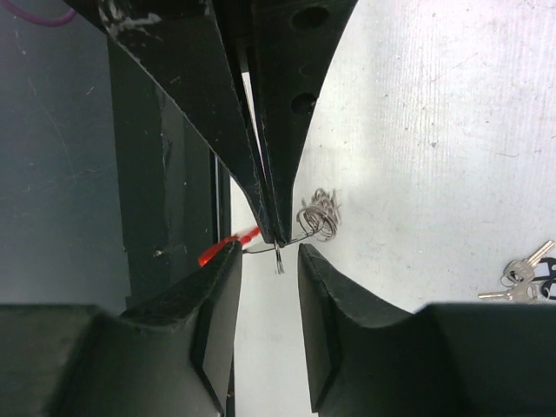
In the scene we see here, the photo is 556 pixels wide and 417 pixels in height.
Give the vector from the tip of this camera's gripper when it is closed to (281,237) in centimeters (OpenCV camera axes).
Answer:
(0.5, -0.5, 0.8)

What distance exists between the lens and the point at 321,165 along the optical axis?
379 mm

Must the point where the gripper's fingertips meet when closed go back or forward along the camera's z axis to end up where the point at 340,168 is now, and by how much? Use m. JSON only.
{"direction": "forward", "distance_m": 0.225}

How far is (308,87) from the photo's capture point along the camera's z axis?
0.317 feet

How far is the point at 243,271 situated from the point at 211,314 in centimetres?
35.7

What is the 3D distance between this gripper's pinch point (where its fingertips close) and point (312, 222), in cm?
24.7

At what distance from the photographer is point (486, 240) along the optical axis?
348mm

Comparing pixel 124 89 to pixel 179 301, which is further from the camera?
pixel 124 89

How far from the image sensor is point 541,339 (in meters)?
0.032

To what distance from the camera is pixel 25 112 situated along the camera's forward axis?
47.3 centimetres

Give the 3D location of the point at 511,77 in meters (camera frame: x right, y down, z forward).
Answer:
(0.221, -0.122, 0.319)

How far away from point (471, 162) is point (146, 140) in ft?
1.220

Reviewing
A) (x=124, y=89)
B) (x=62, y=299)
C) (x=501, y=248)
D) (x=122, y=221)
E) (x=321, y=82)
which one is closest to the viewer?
(x=321, y=82)

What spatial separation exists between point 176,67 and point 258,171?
0.052 m

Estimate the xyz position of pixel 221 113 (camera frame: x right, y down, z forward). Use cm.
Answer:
(-1.6, -2.7, 9.8)

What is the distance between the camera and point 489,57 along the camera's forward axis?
0.320 m

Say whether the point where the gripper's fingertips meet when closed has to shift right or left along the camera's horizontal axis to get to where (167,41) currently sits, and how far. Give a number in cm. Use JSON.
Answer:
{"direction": "left", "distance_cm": 2.0}

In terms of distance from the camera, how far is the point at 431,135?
345 mm

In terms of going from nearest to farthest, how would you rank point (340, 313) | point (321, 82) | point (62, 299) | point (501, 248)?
point (340, 313) < point (321, 82) < point (501, 248) < point (62, 299)

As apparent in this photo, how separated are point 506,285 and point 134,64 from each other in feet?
1.592

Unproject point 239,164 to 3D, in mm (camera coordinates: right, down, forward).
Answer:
(-13, -15, 118)

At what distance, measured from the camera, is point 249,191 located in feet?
0.429

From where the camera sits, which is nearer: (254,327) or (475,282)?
(475,282)

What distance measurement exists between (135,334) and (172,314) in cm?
3.2

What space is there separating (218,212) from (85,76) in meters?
0.248

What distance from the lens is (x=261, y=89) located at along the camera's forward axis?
0.311ft

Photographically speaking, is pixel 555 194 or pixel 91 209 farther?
pixel 91 209
